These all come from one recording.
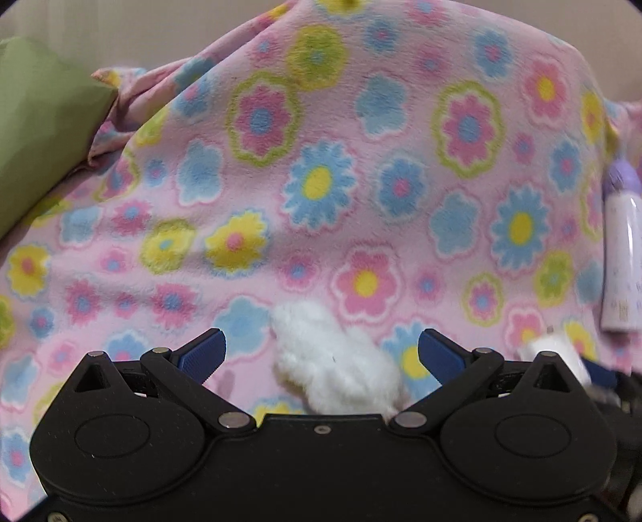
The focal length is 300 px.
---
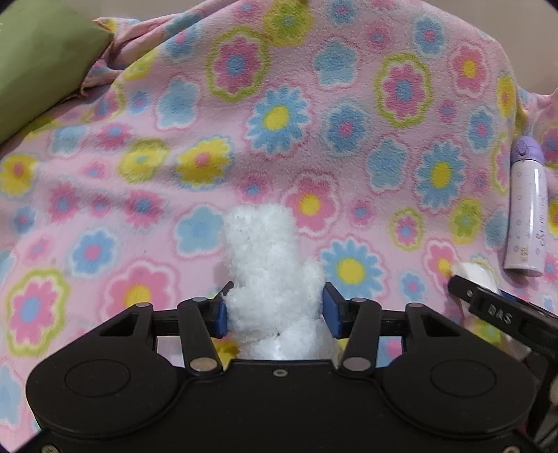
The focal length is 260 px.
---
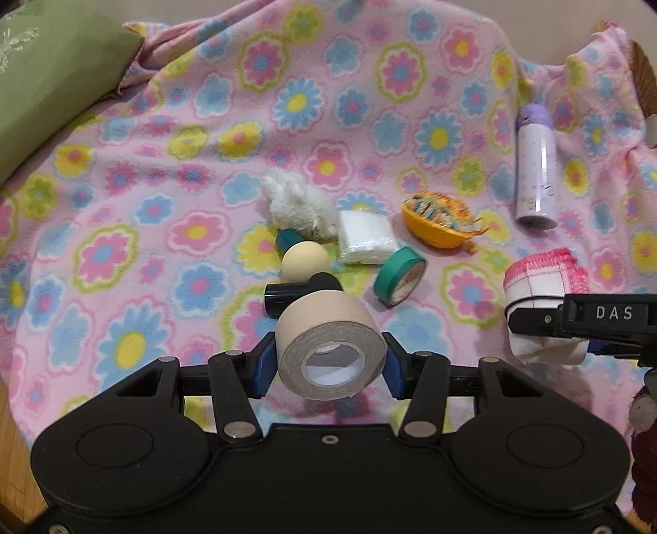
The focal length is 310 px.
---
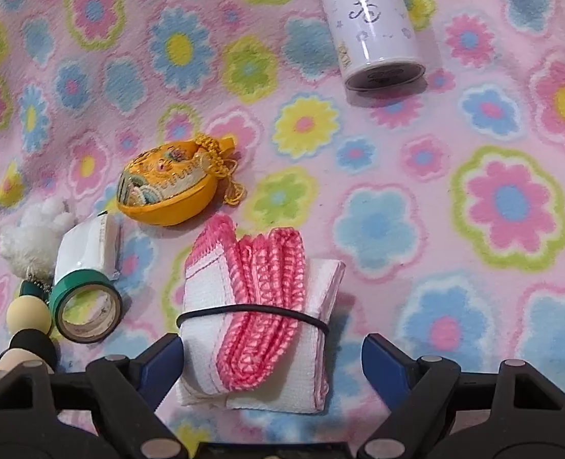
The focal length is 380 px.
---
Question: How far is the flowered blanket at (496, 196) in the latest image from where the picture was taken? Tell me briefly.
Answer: It's roughly 18.6 cm from the lens.

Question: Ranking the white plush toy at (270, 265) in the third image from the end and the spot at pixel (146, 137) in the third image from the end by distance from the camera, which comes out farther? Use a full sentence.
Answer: The spot at pixel (146, 137) in the third image from the end, it's more distant.

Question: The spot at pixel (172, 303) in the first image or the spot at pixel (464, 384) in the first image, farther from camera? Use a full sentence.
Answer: It would be the spot at pixel (172, 303) in the first image.

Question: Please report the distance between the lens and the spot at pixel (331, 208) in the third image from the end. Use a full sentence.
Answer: The spot at pixel (331, 208) in the third image from the end sits about 26.3 cm away.

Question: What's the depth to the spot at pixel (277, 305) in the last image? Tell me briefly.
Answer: Roughly 13.2 cm from the viewpoint.

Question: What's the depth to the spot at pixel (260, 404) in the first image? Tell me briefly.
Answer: Roughly 17.8 cm.

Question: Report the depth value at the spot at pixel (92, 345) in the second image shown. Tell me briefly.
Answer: 5.6 cm or so.

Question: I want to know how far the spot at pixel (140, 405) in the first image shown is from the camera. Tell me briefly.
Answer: I'd estimate 5.7 cm.

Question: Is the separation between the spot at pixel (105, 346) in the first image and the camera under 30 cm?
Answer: yes

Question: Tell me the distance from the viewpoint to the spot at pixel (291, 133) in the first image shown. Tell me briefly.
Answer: It's 24.0 cm away.

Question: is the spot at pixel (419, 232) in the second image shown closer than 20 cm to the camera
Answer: no

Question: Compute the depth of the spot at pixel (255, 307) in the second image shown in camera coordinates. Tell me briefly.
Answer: Estimated at 12.6 cm.

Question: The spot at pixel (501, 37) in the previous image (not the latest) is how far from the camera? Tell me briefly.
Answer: Maybe 29.0 cm.

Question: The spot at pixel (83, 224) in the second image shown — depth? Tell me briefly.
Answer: I'd estimate 19.0 cm.

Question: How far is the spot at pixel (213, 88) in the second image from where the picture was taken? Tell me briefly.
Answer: I'd estimate 24.3 cm.

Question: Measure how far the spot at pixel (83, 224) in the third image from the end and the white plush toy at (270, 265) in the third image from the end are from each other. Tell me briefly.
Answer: About 18.5 cm.

